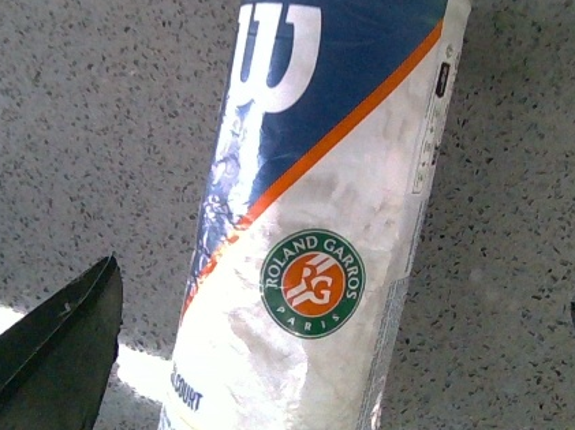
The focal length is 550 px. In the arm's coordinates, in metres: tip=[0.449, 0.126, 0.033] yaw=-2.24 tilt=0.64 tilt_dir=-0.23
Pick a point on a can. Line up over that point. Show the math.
Can: pixel (353, 23)
Spot straight below the gripper: (376, 246)
Gap right in the picture ≈ -0.005 m
Gap up in the picture ≈ 0.057 m
Picture right, in the arm's axes = (cos(yaw), sin(yaw)) = (cos(-2.24), sin(-2.24)) = (-0.620, -0.784)
Picture up, in the arm's axes = (-sin(yaw), cos(yaw)) = (0.784, -0.620)
Move = gap right * picture right + gap up * picture up = -0.005 * (-0.620, -0.784) + 0.057 * (0.784, -0.620) = (0.048, -0.031) m
New position = tip + move = (0.449, 0.126) + (0.048, -0.031) = (0.497, 0.095) m
Length of the move = sqrt(0.048^2 + (-0.031)^2) = 0.057 m
Lined up already (within 0.02 m)? 0.057 >= 0.02, so no
